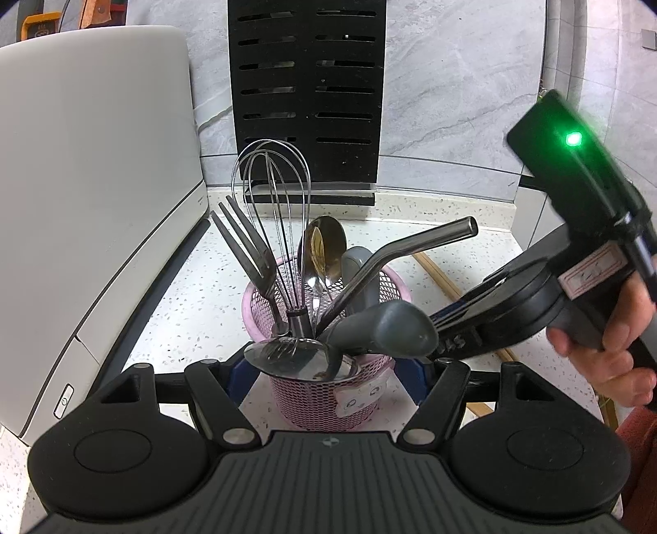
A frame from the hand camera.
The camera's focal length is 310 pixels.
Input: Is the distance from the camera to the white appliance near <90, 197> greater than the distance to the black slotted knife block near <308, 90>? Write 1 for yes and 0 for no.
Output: 0
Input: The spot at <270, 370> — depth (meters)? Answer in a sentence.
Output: The spot at <270, 370> is at a depth of 0.104 m.
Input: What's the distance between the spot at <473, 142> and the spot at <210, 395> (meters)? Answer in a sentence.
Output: The spot at <210, 395> lies at a distance from the spot at <473, 142> of about 0.391 m.
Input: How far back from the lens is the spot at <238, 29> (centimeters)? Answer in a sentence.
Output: The depth of the spot at <238, 29> is 22.2 cm.
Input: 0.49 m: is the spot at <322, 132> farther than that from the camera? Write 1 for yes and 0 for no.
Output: 0
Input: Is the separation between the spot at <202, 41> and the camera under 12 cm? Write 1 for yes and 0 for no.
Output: 0
